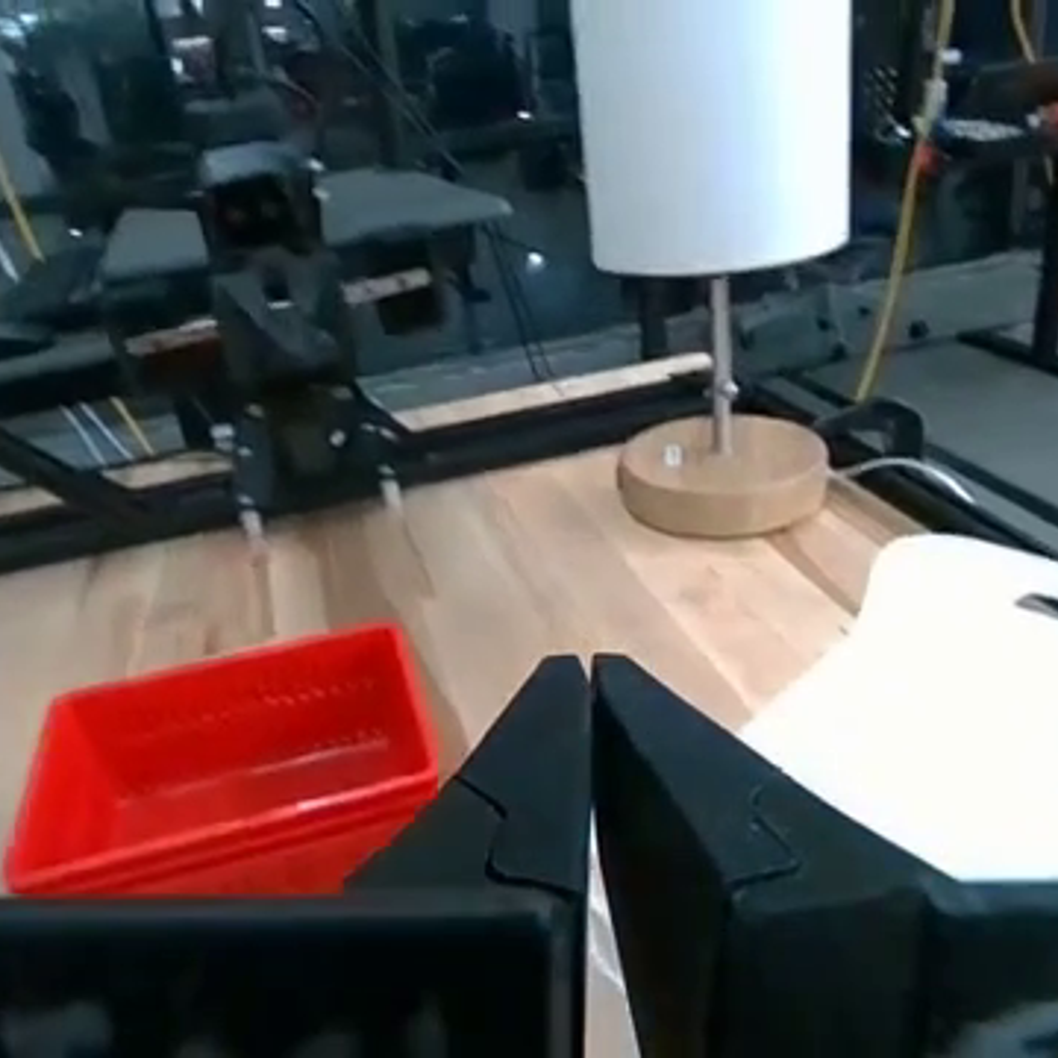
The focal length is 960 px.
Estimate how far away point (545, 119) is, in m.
3.44
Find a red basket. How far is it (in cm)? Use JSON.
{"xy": [233, 774], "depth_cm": 43.6}
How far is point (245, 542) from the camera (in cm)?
70.0
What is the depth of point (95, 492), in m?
0.71
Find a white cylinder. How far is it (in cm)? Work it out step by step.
Pixel: (709, 74)
Endpoints: (583, 138), (847, 138)
Span in the image = 847 - 583 = 264 px
Physical span ~ 15.2 cm
Depth = focal length * physical span / span in the image = 960 * 15.2 / 264 = 55.3 cm
